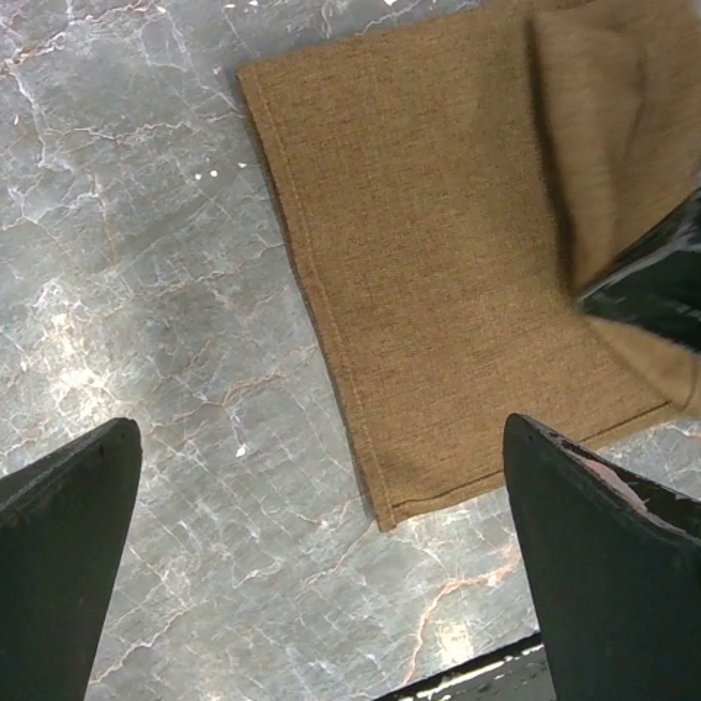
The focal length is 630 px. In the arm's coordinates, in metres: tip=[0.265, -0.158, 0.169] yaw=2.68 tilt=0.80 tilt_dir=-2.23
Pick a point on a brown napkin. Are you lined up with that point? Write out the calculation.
Brown napkin: pixel (400, 132)
Going straight down, the gripper lands at: (253, 358)
Error right in the picture: about 0.071 m
Error up in the picture: about 0.108 m
Picture right, in the arm's axes = (cos(yaw), sin(yaw)) = (cos(2.68), sin(2.68)) = (-0.895, 0.445)
Picture up, in the arm's axes = (-sin(yaw), cos(yaw)) = (-0.445, -0.895)
Move = error right * picture right + error up * picture up = 0.071 * (-0.895, 0.445) + 0.108 * (-0.445, -0.895) = (-0.112, -0.065) m
Goal = tip + move = (0.265, -0.158) + (-0.112, -0.065) = (0.153, -0.223) m
Length of the move = sqrt((-0.112)^2 + (-0.065)^2) = 0.129 m
Lined up (within 0.02 m)? 0.129 >= 0.02, so no
